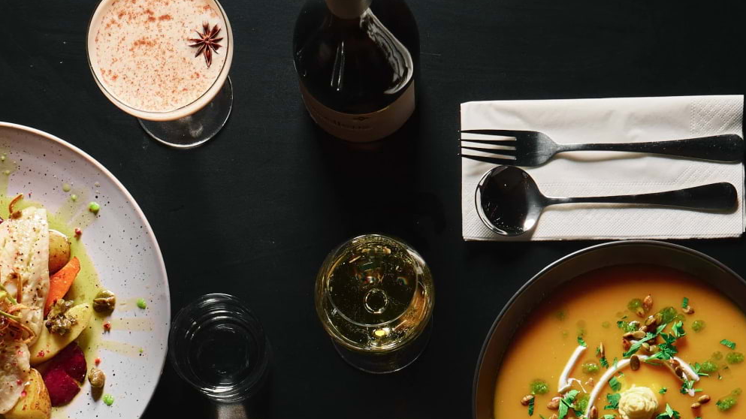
From the image, estimate how long the spoon really is. Use cm. Roughly is fine. Reply in plain English.
Answer:
19 centimetres, roughly.
Distance from the fork at <545, 147> to the spoon at <529, 203> (cm)? Roughly is fine. Reply in plain English.
Answer:
My estimate is 4 centimetres.
Depth reading at the grey soup bowl (cm)? Roughly is fine. Reply in plain English.
Answer:
Approximately 118 centimetres.
Work out how long the fork at <545, 147> is. Use cm. Roughly is fine. Reply in plain English.
Answer:
Around 20 centimetres long.
